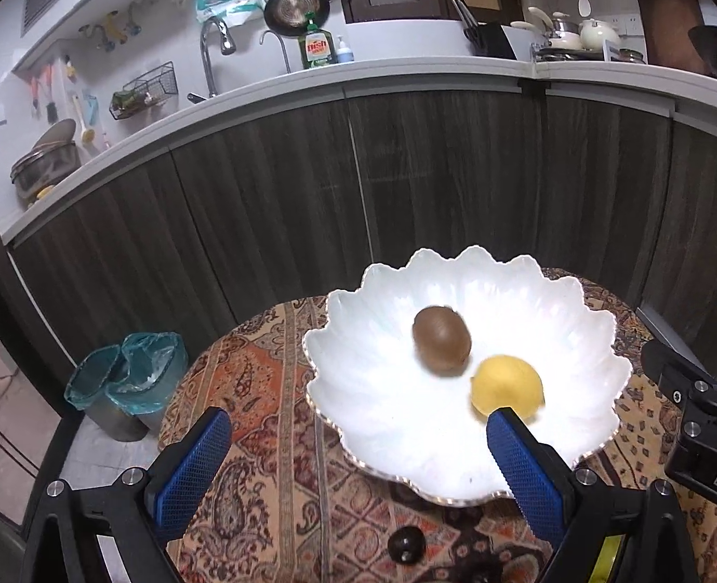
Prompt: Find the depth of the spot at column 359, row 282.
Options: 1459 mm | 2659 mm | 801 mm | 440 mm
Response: 801 mm

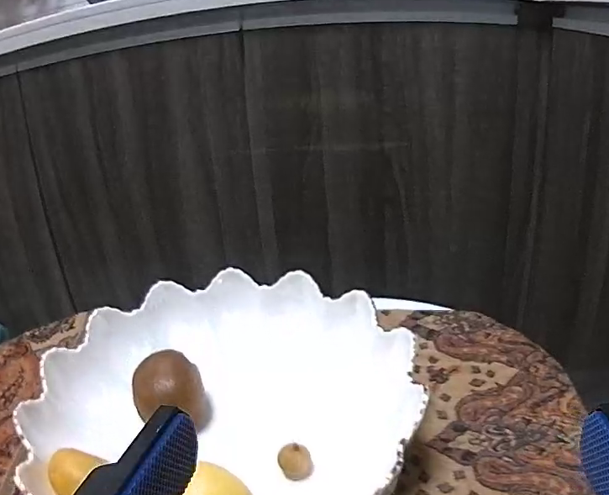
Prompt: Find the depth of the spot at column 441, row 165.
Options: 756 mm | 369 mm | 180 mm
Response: 756 mm

